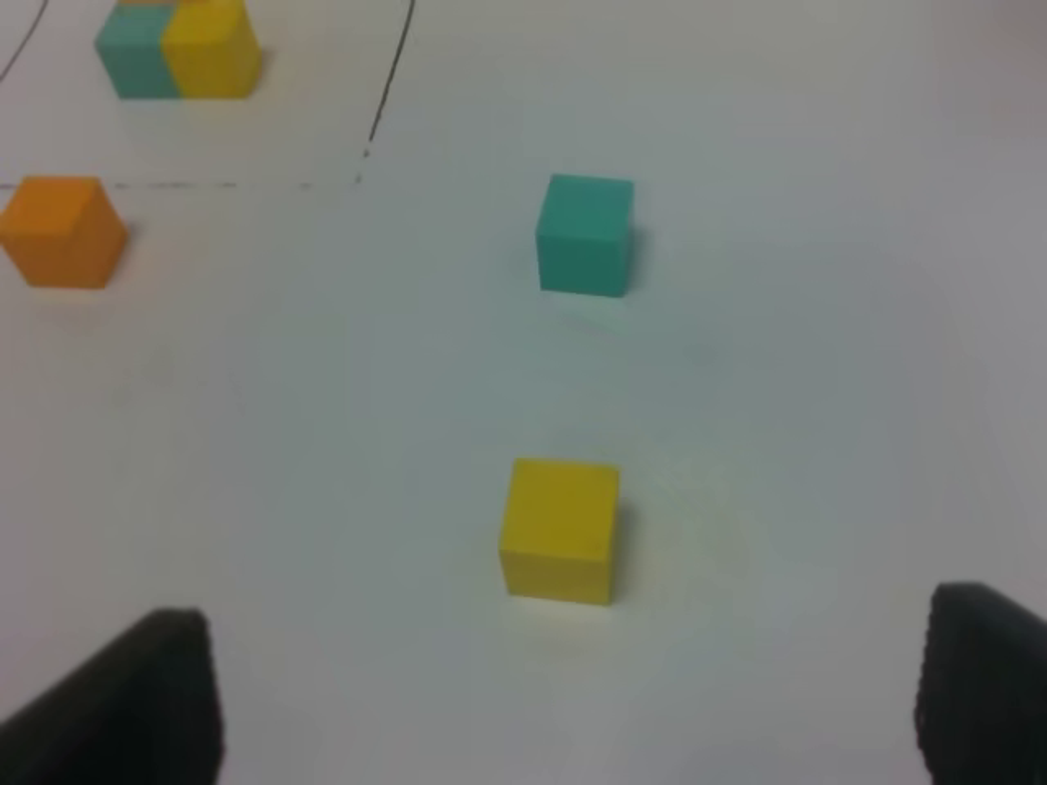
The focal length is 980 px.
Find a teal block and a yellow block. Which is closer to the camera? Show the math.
Teal block: at (583, 236), depth ≈ 40.6 cm
Yellow block: at (560, 532), depth ≈ 32.0 cm
Comparison: 32.0 < 40.6
Closer: yellow block
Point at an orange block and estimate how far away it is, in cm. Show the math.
Pixel: (62, 233)
Endpoints: (63, 177), (63, 287)
Apparent span = 287 − 177 = 110 px
Actual span ≈ 5.0 cm
Depth = focal length × actual span ÷ apparent span = 980 × 5.0 ÷ 110 = 44.5 cm
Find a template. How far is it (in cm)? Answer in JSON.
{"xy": [177, 46], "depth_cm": 50.7}
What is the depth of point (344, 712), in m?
0.325
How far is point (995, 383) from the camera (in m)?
0.387
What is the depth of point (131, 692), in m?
0.099
